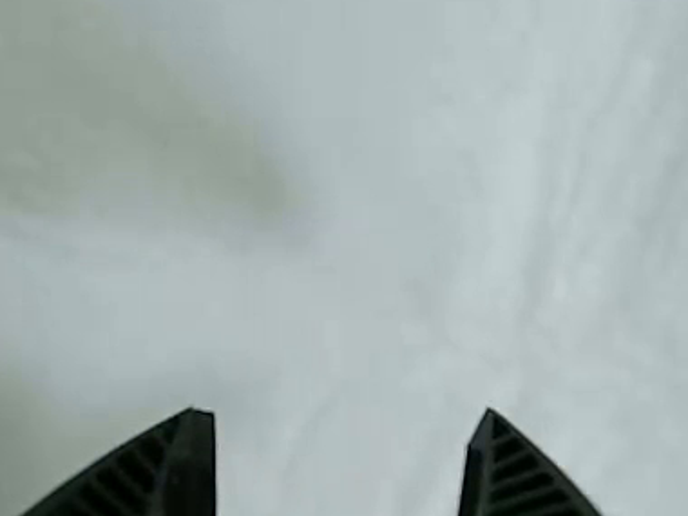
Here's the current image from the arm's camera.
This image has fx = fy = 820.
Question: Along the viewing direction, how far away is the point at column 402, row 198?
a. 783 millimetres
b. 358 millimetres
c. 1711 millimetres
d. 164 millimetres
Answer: d

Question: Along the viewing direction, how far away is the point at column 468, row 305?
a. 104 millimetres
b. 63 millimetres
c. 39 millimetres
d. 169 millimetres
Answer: d

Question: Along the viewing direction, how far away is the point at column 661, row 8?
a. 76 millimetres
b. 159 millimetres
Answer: b

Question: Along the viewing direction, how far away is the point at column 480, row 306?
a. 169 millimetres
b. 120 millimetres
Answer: a

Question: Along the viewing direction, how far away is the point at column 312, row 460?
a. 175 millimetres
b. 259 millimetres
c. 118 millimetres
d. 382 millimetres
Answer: a

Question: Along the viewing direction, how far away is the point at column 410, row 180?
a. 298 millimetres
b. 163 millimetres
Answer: b

